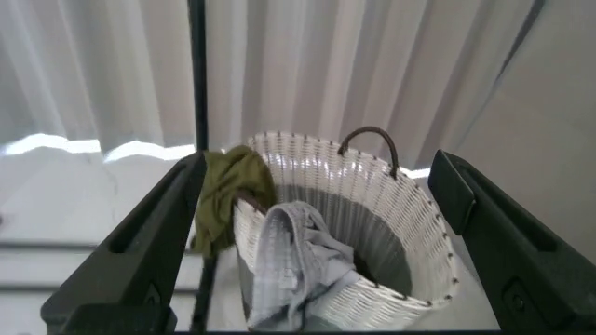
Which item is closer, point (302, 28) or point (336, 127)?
point (302, 28)

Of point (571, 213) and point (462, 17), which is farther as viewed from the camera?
point (462, 17)

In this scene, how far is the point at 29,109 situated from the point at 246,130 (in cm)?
95.4

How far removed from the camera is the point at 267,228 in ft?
1.321

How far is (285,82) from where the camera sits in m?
1.284

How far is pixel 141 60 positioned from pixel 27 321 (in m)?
0.943

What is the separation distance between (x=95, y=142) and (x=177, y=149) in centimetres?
36.9

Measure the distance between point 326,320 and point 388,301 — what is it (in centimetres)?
13.9

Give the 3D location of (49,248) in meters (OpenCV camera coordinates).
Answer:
(-0.743, 0.250, 0.902)

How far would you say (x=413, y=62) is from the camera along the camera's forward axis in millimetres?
1257

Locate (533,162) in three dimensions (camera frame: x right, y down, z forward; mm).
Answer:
(732, -13, 916)

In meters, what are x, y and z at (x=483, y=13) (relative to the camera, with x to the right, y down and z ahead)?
(0.744, -0.605, 1.176)

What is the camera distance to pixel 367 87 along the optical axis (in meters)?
1.301

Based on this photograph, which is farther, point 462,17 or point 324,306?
point 462,17

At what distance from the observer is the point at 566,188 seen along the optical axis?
80.8cm

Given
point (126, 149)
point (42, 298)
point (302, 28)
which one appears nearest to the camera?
point (42, 298)

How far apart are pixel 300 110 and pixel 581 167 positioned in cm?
97.1

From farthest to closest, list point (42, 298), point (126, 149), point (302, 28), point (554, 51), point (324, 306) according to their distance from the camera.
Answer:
point (126, 149)
point (302, 28)
point (554, 51)
point (42, 298)
point (324, 306)

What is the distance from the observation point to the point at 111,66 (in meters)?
1.218

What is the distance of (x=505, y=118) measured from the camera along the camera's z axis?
1053 millimetres

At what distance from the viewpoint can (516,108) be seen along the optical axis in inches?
39.87

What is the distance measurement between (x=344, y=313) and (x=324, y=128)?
41.43 inches

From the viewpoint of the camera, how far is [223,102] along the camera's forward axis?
1.315 meters
